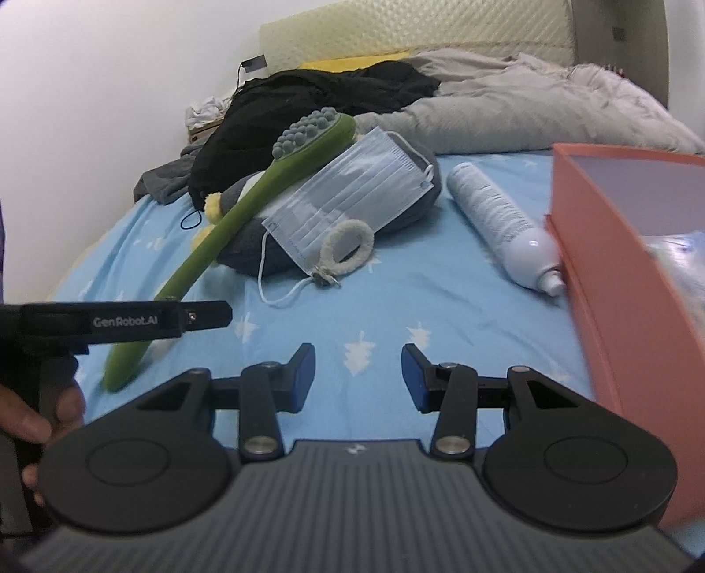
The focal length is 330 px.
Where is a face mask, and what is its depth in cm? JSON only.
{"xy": [373, 182], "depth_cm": 35.7}
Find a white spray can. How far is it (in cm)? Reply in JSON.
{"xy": [525, 249], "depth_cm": 28.3}
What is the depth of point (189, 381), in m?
0.08
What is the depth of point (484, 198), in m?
0.35
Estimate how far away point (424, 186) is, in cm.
36.5
